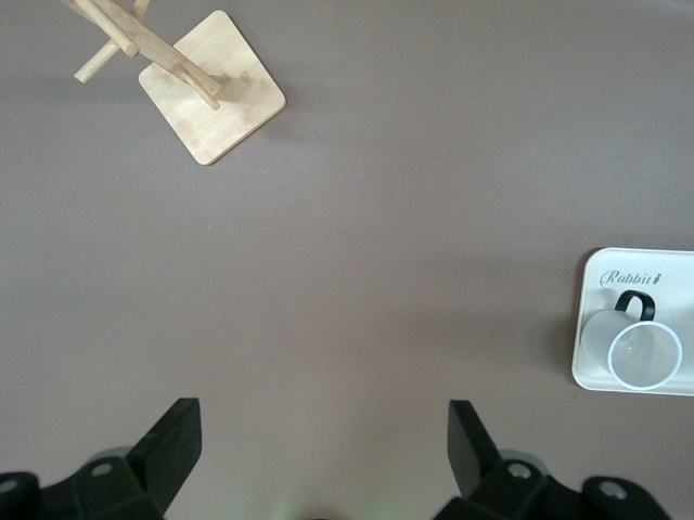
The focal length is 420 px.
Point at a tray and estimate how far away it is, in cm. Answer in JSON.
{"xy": [673, 294], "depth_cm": 62.5}
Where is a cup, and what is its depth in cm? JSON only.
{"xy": [643, 353], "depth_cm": 61.8}
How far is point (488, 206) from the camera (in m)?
0.62
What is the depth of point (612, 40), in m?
0.58
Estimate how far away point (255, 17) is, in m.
0.60
